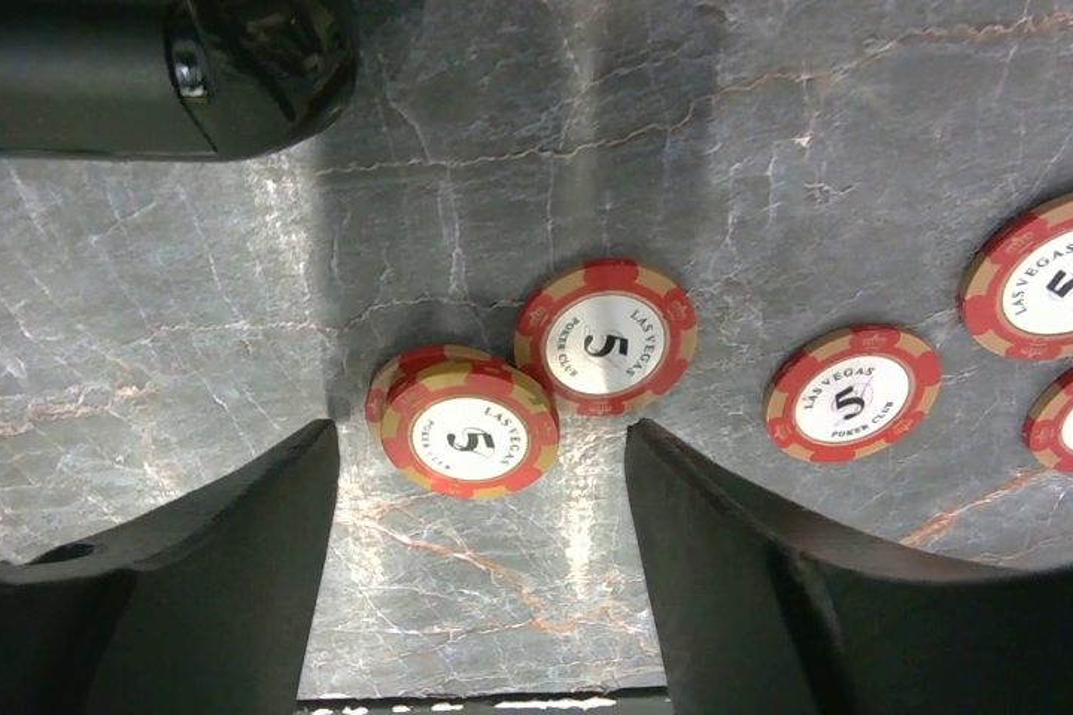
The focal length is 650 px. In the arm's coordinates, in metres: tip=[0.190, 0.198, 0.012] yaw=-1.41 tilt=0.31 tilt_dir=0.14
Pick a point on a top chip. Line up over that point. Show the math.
Top chip: pixel (1042, 289)
Going straight down, the gripper lands at: (481, 432)
Gap right in the picture ≈ 0.117 m
Gap up in the picture ≈ 0.036 m
Picture right, in the arm's axes = (cos(yaw), sin(yaw)) = (cos(-1.41), sin(-1.41)) = (0.160, -0.987)
Picture up, in the arm's axes = (-sin(yaw), cos(yaw)) = (0.987, 0.160)
Move = gap right × picture right + gap up × picture up = 0.117 × (0.160, -0.987) + 0.036 × (0.987, 0.160) = (0.054, -0.110) m
Target = tip + move = (0.190, 0.198) + (0.054, -0.110) = (0.244, 0.088) m
Distance to move = √(0.054² + (-0.110)²) = 0.123 m
Lined up before the move (within 0.02 m)? 0.123 ≥ 0.02, so no
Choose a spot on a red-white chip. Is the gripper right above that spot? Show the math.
Red-white chip: pixel (853, 391)
Going straight down, the gripper lands at: (481, 432)
Gap right in the picture ≈ 0.087 m
Gap up in the picture ≈ 0.008 m
Picture right, in the arm's axes = (cos(yaw), sin(yaw)) = (cos(-1.41), sin(-1.41)) = (0.160, -0.987)
Picture up, in the arm's axes = (-sin(yaw), cos(yaw)) = (0.987, 0.160)
Move = gap right × picture right + gap up × picture up = 0.087 × (0.160, -0.987) + 0.008 × (0.987, 0.160) = (0.022, -0.085) m
Target = tip + move = (0.190, 0.198) + (0.022, -0.085) = (0.212, 0.113) m
Distance to move = √(0.022² + (-0.085)²) = 0.088 m
Lined up (within 0.02 m)? 0.088 ≥ 0.02, so no
